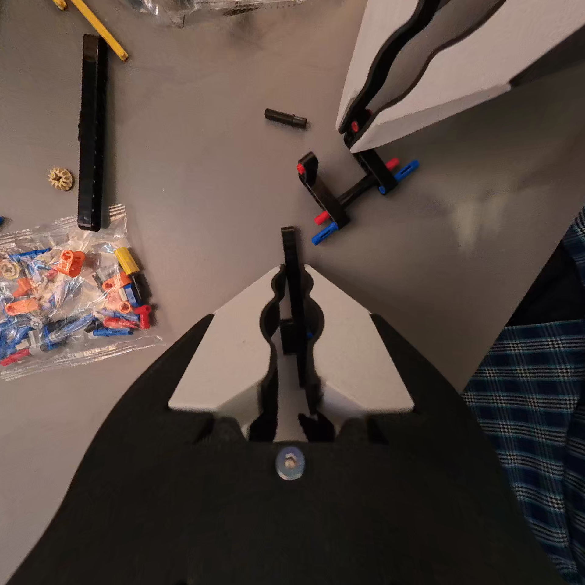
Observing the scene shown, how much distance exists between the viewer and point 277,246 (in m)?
0.153

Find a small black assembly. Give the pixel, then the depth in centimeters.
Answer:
(330, 204), 13.7 centimeters

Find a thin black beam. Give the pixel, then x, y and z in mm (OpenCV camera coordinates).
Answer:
(289, 246), at (-2, -27, 147)

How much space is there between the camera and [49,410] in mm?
169

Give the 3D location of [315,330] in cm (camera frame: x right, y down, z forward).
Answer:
(0.9, 1.5, 9.9)

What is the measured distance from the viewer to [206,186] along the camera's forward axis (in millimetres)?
148

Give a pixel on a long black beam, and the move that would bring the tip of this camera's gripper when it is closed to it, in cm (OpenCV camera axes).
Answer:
(91, 133), offset (-11.1, -7.3, -1.6)

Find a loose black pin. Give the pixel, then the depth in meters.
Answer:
(285,118), 0.137 meters

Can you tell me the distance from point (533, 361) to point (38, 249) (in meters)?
0.346

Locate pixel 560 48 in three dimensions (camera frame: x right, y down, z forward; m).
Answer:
(0.074, -0.067, 0.068)

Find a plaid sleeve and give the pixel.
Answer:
[538, 411]

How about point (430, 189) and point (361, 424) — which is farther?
point (430, 189)

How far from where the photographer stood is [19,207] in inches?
5.89

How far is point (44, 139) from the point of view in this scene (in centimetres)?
14.4

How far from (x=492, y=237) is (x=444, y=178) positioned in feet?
0.155

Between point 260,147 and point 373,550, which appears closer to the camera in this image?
point 373,550

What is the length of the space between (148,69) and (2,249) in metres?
0.140

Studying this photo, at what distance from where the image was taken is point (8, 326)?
157 mm

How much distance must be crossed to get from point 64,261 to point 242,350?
13.7 cm

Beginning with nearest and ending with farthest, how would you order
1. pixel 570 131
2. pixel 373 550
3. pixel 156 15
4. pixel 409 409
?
pixel 373 550 → pixel 409 409 → pixel 156 15 → pixel 570 131

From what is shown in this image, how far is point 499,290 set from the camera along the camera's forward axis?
155 millimetres

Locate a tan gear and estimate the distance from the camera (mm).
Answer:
(60, 179), 144 mm

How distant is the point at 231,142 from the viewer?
0.144 m
